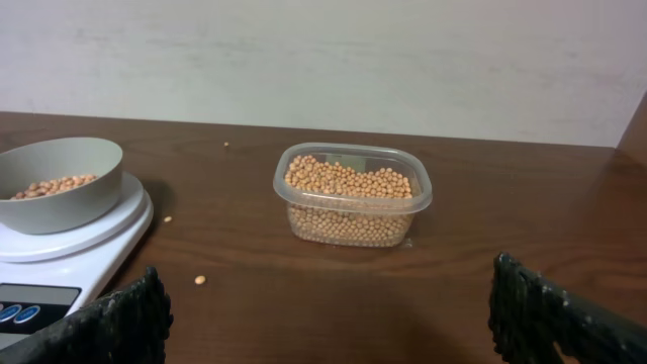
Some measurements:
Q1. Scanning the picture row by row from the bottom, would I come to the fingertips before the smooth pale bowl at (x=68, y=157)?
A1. Yes.

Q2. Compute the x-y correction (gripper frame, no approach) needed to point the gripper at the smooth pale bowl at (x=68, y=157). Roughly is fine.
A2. Move the gripper 271 millimeters left and 50 millimeters down.

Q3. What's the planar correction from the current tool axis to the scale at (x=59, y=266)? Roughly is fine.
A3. The alignment correction needed for the scale at (x=59, y=266) in gripper coordinates is 225 millimeters left and 111 millimeters down.

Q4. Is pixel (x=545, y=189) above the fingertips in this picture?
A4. Yes.

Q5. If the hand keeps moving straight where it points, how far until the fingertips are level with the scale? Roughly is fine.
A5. Around 149 millimeters to go.

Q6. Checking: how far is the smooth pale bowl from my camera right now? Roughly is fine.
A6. 346 millimeters.

